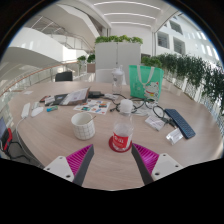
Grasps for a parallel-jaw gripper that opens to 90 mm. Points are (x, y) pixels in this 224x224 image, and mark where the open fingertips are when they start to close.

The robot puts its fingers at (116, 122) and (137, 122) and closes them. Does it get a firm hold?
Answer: No

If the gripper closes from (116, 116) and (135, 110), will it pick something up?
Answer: Yes

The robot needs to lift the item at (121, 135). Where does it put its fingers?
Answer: [[115, 112], [135, 115]]

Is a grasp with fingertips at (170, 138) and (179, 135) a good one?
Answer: No

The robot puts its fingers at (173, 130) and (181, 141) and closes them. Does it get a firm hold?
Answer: Yes

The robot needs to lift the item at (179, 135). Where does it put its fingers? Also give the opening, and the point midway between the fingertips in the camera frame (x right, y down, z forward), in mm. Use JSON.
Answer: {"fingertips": [[171, 131], [179, 142]], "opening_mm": 80, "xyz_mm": [302, 121, 325]}

